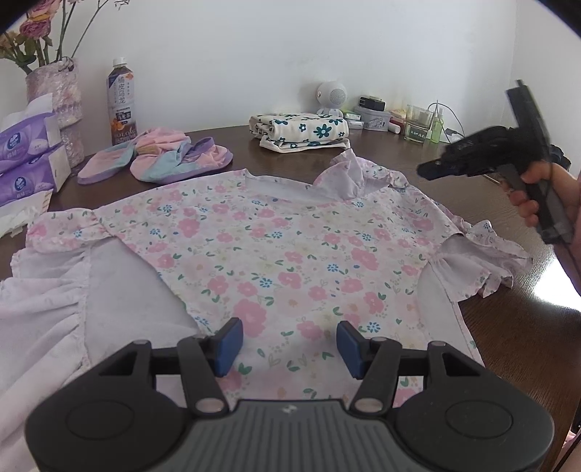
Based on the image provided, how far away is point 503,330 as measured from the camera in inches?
7.06

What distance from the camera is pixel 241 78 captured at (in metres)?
0.545

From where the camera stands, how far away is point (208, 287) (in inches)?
7.64

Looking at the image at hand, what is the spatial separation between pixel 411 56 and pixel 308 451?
106.6 cm

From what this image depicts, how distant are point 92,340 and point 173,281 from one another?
3.05 inches

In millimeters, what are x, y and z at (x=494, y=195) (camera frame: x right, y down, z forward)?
(434, -143, 444)

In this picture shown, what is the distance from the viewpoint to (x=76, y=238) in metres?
0.204

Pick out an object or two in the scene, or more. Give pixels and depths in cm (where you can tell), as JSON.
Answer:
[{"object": "brown table", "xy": [508, 345], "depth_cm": 16.7}, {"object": "bottle", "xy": [122, 102], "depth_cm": 39.8}, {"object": "pink floral garment", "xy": [283, 247], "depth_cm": 23.9}, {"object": "glass", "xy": [418, 123]}]

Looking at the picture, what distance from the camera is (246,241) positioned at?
240 millimetres

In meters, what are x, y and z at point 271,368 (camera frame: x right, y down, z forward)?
(-0.012, 0.061, 0.148)

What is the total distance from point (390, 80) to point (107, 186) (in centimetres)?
86.8

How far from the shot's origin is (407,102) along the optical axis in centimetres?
78.8

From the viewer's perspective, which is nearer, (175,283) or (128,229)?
(175,283)

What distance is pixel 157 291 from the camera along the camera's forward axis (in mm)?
183

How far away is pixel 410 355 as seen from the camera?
0.299ft

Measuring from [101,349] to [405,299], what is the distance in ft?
0.731

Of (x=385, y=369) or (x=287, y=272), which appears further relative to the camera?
(x=287, y=272)

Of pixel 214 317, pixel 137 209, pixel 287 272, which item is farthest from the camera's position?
pixel 137 209
